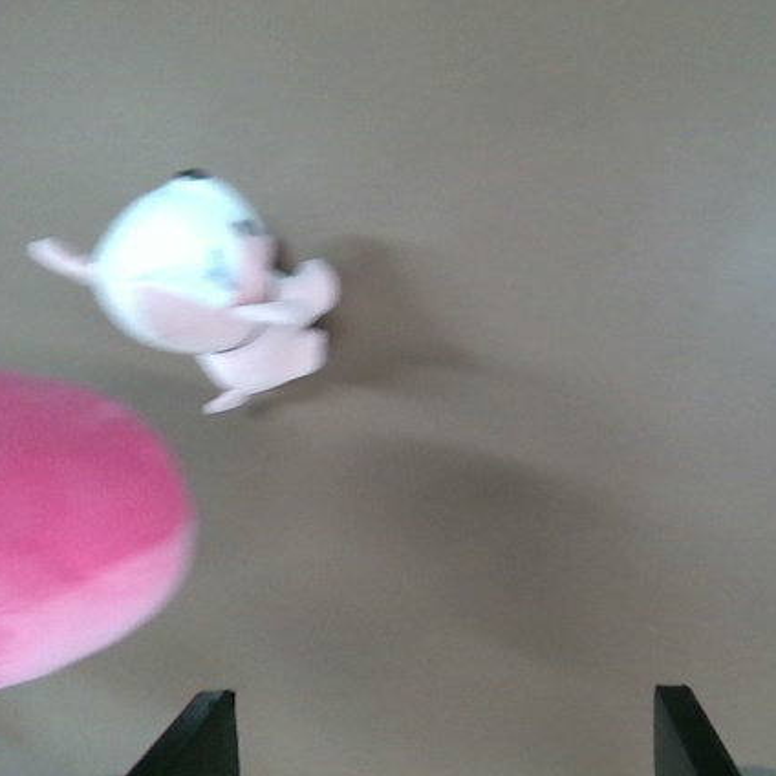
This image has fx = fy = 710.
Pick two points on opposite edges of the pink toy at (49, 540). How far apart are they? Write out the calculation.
True size ≈ 13.0 cm
Edge pixels: (49, 381), (49, 672)
Apparent size = 672 - 381 = 291 px
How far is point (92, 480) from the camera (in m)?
0.296
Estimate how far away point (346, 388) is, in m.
0.585
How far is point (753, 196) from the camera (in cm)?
49.4
